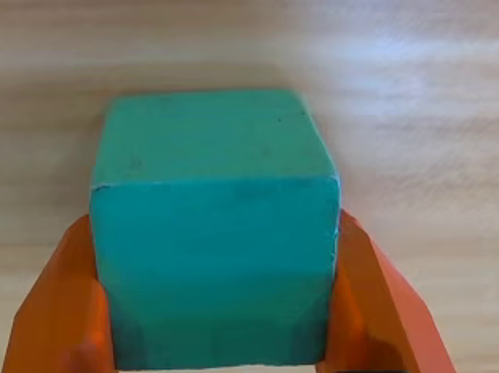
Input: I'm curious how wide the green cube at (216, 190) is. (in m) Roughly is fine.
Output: 0.04 meters
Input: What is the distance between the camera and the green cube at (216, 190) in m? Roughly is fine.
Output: 0.10 meters
